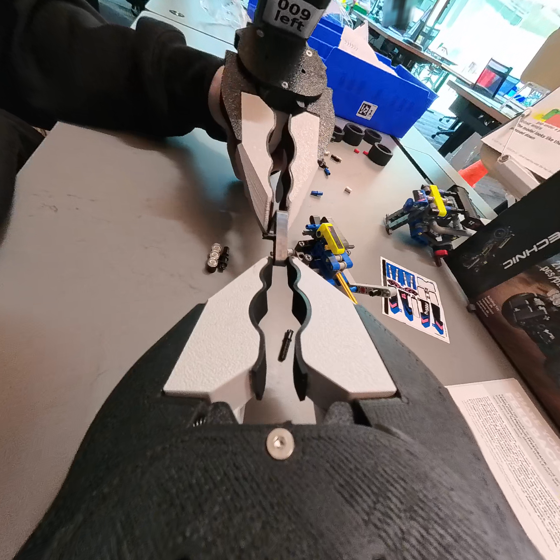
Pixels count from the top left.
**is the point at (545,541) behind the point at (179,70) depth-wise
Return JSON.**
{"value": false}

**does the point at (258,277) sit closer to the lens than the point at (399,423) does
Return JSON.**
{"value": false}

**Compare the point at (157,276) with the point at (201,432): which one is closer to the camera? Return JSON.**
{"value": "point at (201,432)"}

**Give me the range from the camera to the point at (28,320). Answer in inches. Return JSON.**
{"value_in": 5.3}

